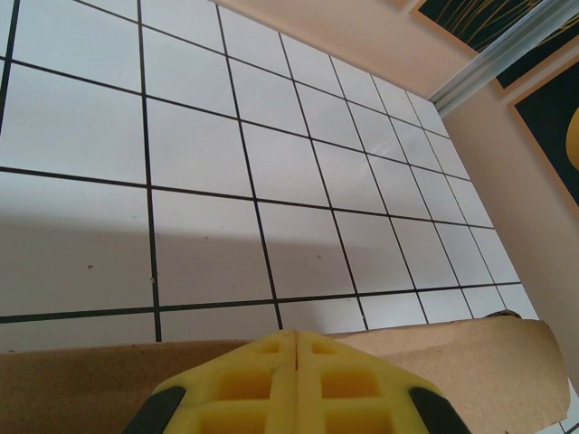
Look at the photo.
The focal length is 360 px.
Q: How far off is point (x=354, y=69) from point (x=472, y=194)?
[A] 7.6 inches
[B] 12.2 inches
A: B
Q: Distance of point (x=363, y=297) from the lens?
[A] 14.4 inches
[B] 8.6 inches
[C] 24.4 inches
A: A
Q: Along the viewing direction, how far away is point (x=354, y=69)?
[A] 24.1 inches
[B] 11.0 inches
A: A
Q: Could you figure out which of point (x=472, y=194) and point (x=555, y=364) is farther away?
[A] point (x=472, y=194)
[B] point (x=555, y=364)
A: A
